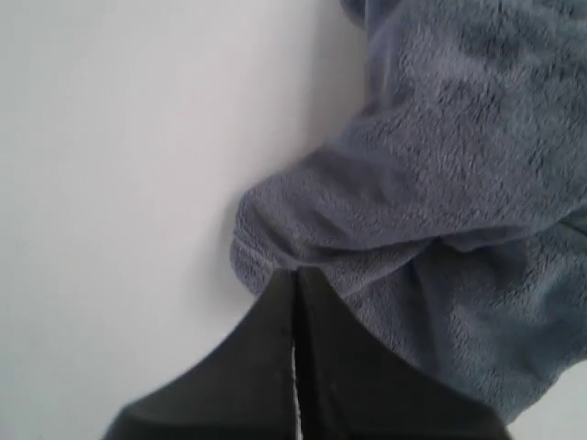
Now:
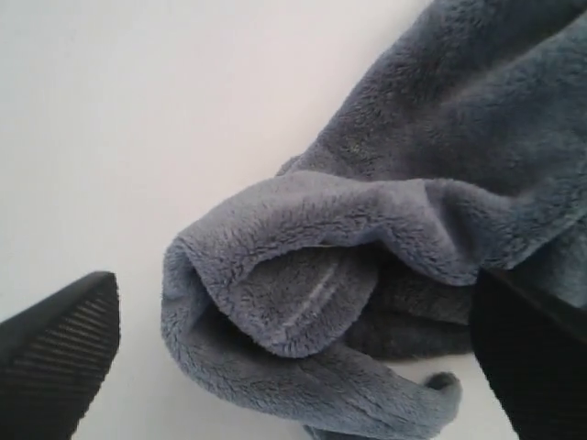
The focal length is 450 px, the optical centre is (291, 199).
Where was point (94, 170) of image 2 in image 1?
out of view
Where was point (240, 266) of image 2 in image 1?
moved
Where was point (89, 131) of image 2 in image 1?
out of view
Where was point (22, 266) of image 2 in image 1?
out of view
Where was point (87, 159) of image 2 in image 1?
out of view
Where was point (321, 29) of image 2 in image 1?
out of view
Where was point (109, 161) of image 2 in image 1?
out of view
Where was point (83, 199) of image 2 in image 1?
out of view
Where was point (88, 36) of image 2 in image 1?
out of view
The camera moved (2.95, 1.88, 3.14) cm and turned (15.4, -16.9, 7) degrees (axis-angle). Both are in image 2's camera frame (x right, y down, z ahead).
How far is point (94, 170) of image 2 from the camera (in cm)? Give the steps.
In image 1: out of view, so can't triangulate
Depth ~ 39.0 cm
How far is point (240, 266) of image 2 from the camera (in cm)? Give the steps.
In image 1: it moved, so can't triangulate
Depth ~ 16.1 cm
